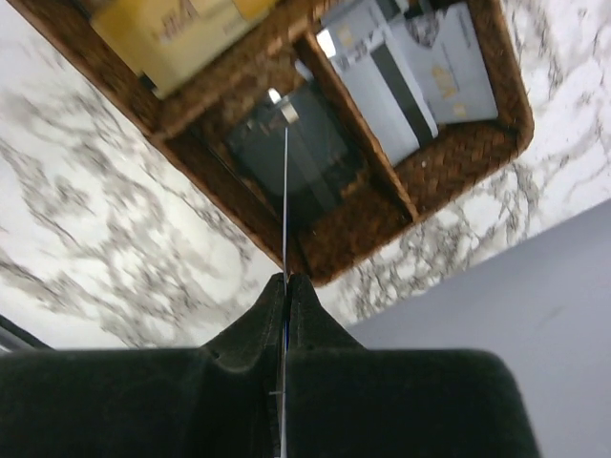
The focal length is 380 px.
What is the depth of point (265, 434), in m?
0.07
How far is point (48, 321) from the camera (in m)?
0.33
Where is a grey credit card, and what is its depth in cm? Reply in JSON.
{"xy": [437, 40], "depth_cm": 24.4}
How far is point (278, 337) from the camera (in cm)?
8.5
